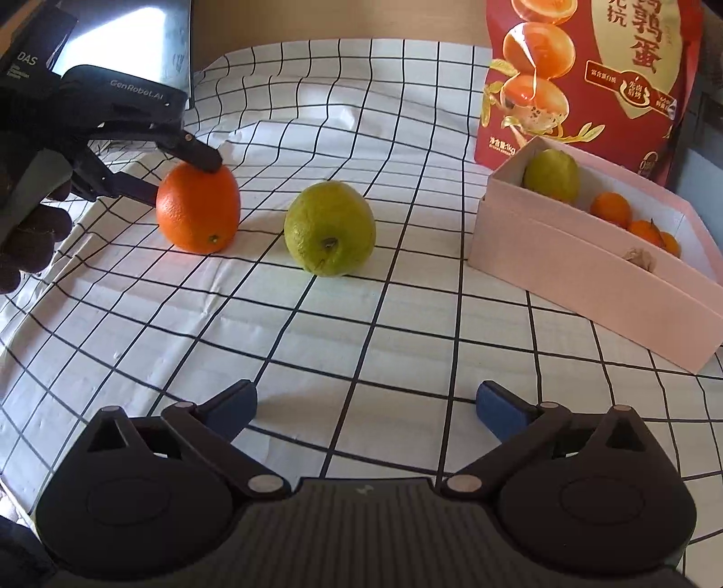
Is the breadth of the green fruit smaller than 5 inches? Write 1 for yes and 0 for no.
1
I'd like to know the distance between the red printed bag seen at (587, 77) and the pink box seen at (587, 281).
The straight-line distance between the red printed bag and the pink box is 9.7 inches.
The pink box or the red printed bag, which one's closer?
Between the red printed bag and the pink box, the lens is nearest to the pink box.
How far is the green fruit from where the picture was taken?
From the viewpoint of this photo, the green fruit is 7.3 inches away.
